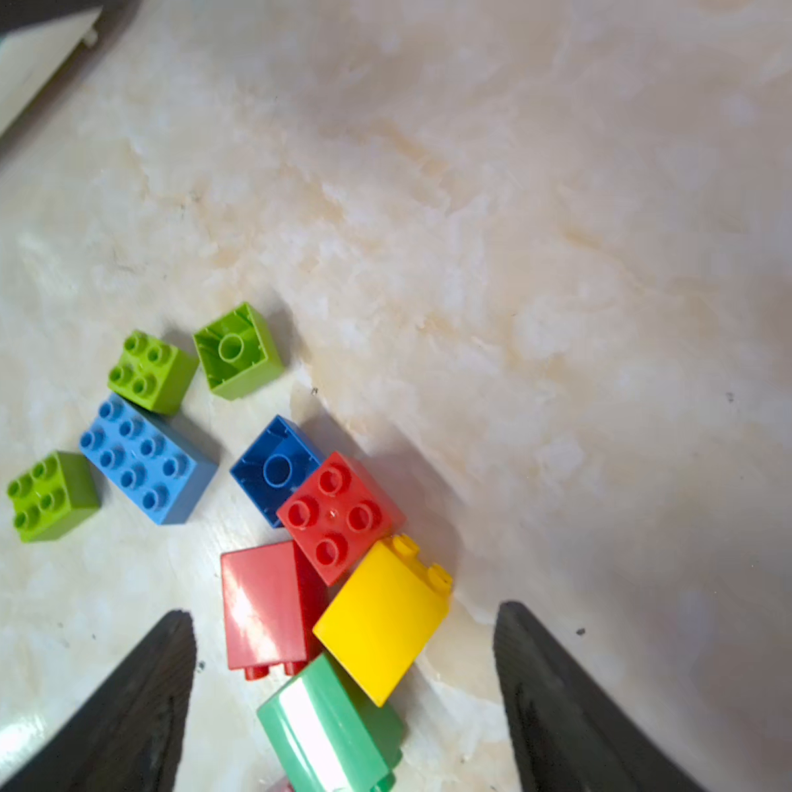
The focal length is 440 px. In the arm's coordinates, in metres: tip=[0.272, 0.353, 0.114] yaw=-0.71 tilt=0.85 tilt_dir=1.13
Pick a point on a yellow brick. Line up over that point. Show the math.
Yellow brick: at (389, 608)
Spot straight below the gripper: (399, 605)
Error right in the image: about -0.004 m
Error up in the image: about 0.000 m
Image right, in the arm's axes = (cos(yaw), sin(yaw)) = (cos(-0.71), sin(-0.71)) = (0.758, -0.652)
Image up, in the arm's axes = (-sin(yaw), cos(yaw)) = (0.652, 0.758)
Move = error right * image right + error up * image up = -0.004 * (0.758, -0.652) + 0.000 * (0.652, 0.758) = (-0.003, 0.003) m
Goal = tip + move = (0.272, 0.353) + (-0.003, 0.003) = (0.269, 0.356) m
Distance to move = sqrt((-0.003)^2 + 0.003^2) = 0.004 m
Lined up before the move (within 0.02 m)? 0.004 < 0.02, so yes
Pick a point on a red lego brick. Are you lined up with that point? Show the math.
Red lego brick: at (336, 515)
Spot straight below the gripper: (399, 605)
Error right in the image: about -0.021 m
Error up in the image: about 0.027 m
Image right, in the arm's axes = (cos(yaw), sin(yaw)) = (cos(-0.71), sin(-0.71)) = (0.758, -0.652)
Image up, in the arm's axes = (-sin(yaw), cos(yaw)) = (0.652, 0.758)
Move = error right * image right + error up * image up = -0.021 * (0.758, -0.652) + 0.027 * (0.652, 0.758) = (0.002, 0.034) m
Goal = tip + move = (0.272, 0.353) + (0.002, 0.034) = (0.274, 0.387) m
Distance to move = sqrt(0.002^2 + 0.034^2) = 0.034 m
Lined up (within 0.02 m)? 0.034 >= 0.02, so no
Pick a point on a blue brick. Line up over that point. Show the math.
Blue brick: at (156, 466)
Spot straight below the gripper: (399, 605)
Error right in the image: about -0.115 m
Error up in the image: about 0.050 m
Image right, in the arm's axes = (cos(yaw), sin(yaw)) = (cos(-0.71), sin(-0.71)) = (0.758, -0.652)
Image up, in the arm's axes = (-sin(yaw), cos(yaw)) = (0.652, 0.758)
Move = error right * image right + error up * image up = -0.115 * (0.758, -0.652) + 0.050 * (0.652, 0.758) = (-0.055, 0.113) m
Goal = tip + move = (0.272, 0.353) + (-0.055, 0.113) = (0.217, 0.466) m
Distance to move = sqrt((-0.055)^2 + 0.113^2) = 0.126 m
Lined up before the move (within 0.02 m)? 0.126 >= 0.02, so no
